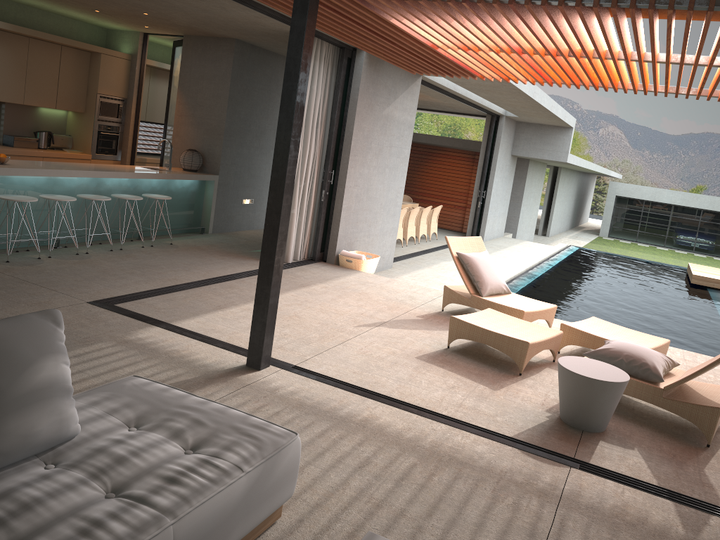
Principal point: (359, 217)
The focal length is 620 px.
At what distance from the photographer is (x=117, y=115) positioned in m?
10.1

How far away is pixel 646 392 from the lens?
176 inches

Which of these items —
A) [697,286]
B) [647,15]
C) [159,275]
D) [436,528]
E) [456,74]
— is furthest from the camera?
[697,286]

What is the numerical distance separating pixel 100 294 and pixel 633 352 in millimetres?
4504

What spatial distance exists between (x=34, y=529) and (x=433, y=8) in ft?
13.7

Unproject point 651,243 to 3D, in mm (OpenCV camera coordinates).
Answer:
(14110, 1248, 30082)

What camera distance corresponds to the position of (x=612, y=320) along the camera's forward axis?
9.14 meters

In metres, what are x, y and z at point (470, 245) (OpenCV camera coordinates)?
(1.27, 0.32, 7.15)

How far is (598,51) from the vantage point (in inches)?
212

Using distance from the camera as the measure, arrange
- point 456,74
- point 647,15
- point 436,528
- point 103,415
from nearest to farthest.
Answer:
point 103,415 → point 436,528 → point 647,15 → point 456,74

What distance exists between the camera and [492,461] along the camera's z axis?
352cm

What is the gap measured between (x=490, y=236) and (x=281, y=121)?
43.2 feet

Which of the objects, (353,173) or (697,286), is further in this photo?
(697,286)

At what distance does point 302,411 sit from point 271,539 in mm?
1248

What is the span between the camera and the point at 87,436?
240 cm

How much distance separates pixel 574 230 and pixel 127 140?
2625 cm

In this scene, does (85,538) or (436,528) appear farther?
(436,528)

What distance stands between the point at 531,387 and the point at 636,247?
25.8 meters

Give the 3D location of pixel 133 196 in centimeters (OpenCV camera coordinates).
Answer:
(-283, -27, 779)

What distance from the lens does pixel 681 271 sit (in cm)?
1608

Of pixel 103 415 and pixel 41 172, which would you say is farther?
pixel 41 172

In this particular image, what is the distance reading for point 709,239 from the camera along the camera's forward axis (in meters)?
29.0

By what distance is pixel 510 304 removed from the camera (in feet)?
21.2
